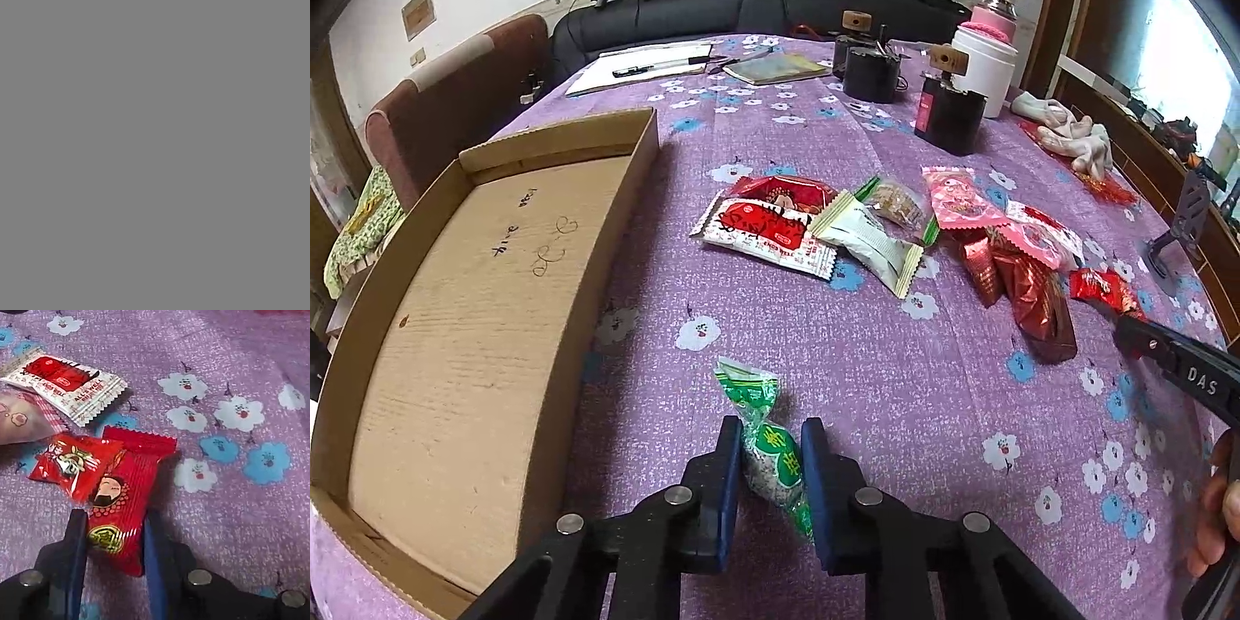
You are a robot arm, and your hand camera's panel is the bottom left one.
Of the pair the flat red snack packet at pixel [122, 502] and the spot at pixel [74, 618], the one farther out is the flat red snack packet at pixel [122, 502].
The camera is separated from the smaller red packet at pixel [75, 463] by 12.9cm.
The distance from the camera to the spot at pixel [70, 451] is 13.4cm.
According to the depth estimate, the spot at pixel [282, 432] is 15.7cm from the camera.
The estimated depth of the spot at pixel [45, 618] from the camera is 6.4cm.
